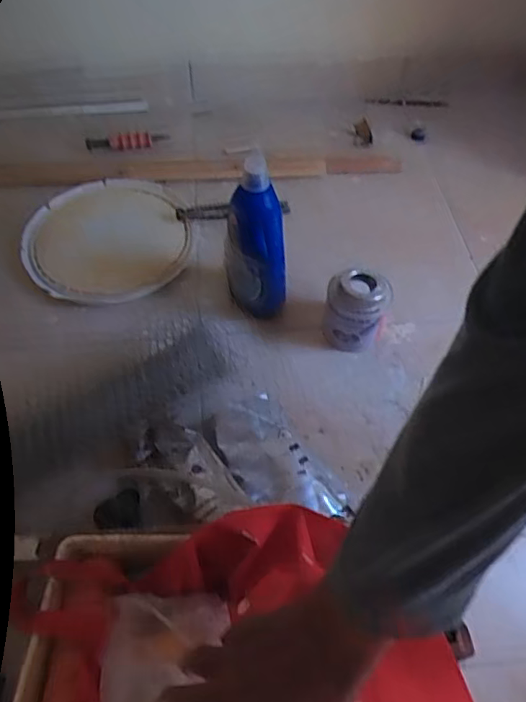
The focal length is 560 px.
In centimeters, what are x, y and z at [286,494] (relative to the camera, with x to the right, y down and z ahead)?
(3.0, 18.2, 70.9)

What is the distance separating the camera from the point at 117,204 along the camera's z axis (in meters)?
1.06

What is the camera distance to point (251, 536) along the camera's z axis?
52.0 centimetres

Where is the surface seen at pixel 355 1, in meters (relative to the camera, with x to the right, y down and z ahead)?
(0.184, -0.695, 1.110)

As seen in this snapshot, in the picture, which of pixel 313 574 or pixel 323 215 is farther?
pixel 323 215

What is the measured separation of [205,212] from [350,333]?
1.268ft

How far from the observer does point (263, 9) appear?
1080 millimetres

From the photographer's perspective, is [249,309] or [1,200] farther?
[1,200]

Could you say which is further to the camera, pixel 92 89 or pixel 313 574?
pixel 92 89

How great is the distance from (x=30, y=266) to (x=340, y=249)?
0.56 m

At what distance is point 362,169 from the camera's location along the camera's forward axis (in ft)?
3.81

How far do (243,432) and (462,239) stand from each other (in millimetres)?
604

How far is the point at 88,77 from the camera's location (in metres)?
1.23

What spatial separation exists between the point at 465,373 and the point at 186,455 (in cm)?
51.7

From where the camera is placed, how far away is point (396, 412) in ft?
2.69

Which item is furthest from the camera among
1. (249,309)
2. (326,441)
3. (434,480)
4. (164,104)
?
(164,104)

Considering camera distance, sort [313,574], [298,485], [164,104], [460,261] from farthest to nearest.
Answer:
[164,104]
[460,261]
[298,485]
[313,574]

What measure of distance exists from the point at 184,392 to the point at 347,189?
0.61 metres

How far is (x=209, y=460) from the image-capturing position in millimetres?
704

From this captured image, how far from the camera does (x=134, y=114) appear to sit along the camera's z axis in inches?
53.17

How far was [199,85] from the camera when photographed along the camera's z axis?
4.300 ft

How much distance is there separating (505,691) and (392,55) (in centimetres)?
126.1

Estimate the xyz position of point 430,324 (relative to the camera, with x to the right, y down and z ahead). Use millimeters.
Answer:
(277, -44, 923)
